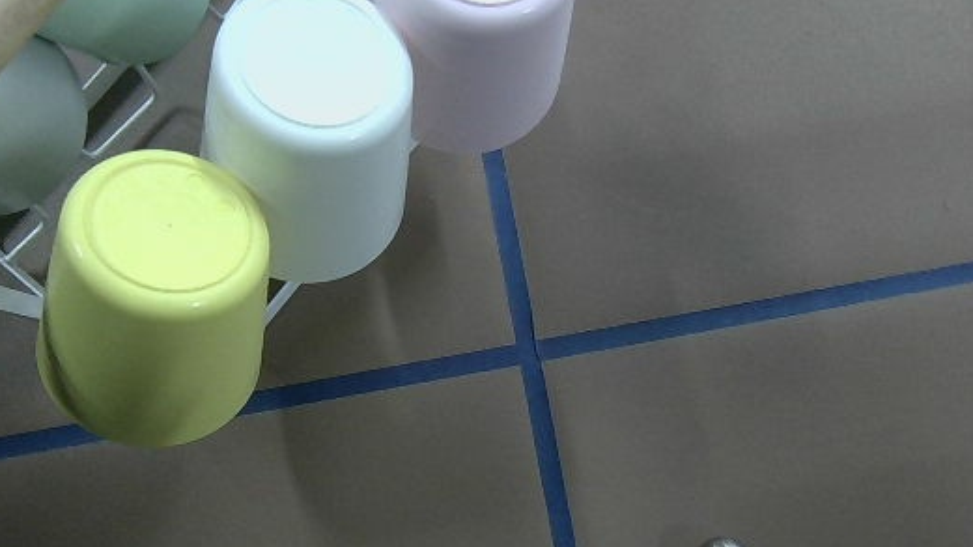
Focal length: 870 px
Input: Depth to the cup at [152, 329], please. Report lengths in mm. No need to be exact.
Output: 243
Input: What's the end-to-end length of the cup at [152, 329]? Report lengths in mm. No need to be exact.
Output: 97
